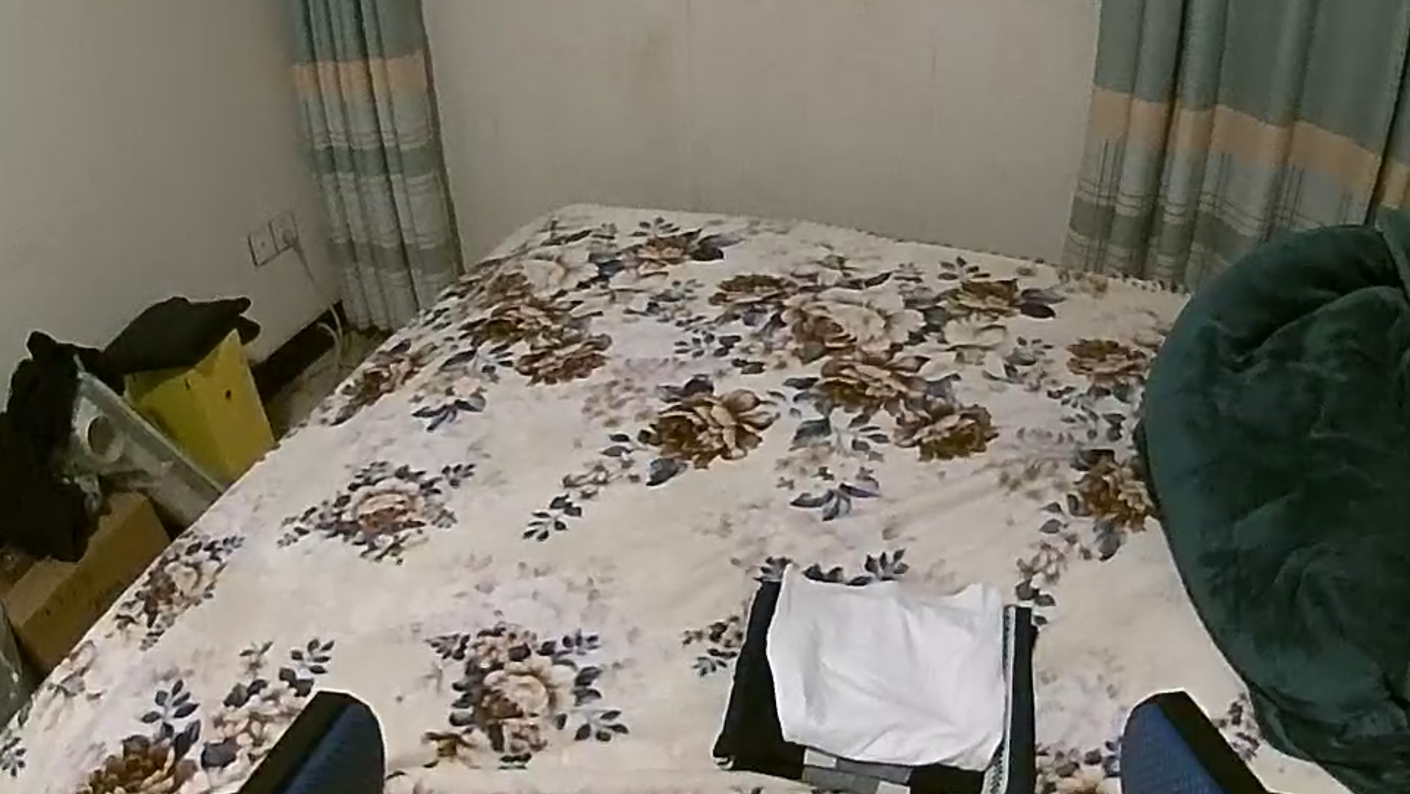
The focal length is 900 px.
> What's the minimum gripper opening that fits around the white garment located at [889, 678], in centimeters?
The white garment located at [889, 678] is approximately 22.6 cm in width.
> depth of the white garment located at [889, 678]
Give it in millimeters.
The distance from the camera to the white garment located at [889, 678] is 801 mm.
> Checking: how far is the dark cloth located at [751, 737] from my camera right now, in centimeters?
The camera sees the dark cloth located at [751, 737] at a depth of 78.1 cm.
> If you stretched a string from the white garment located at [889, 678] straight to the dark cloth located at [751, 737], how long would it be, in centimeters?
The real-world distance between the white garment located at [889, 678] and the dark cloth located at [751, 737] is approximately 13.8 cm.
